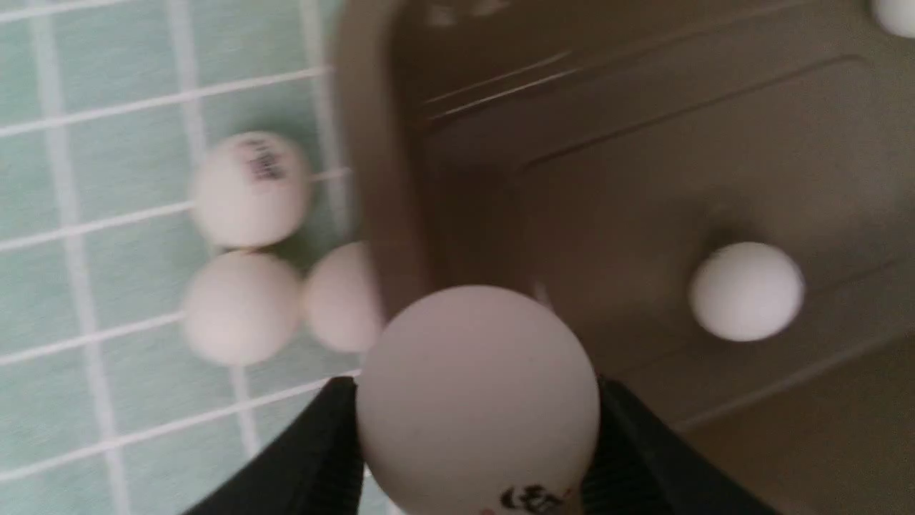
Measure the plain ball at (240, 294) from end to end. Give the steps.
Real span ≈ 4.0 cm
Opposite edges: (240, 251), (242, 365)
Span in the image = √((242 - 240)² + (365 - 251)²) = 114 px
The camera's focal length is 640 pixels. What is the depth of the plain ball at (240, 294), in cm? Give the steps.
Depth = focal length × real span / span in the image = 640 × 4.0 / 114 = 22.5 cm
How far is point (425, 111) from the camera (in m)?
0.245
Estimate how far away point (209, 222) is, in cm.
22.6
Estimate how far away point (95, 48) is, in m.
0.234
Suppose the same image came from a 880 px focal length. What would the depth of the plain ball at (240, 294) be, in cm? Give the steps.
Depth = focal length × real span / span in the image = 880 × 4.0 / 114 = 30.9 cm
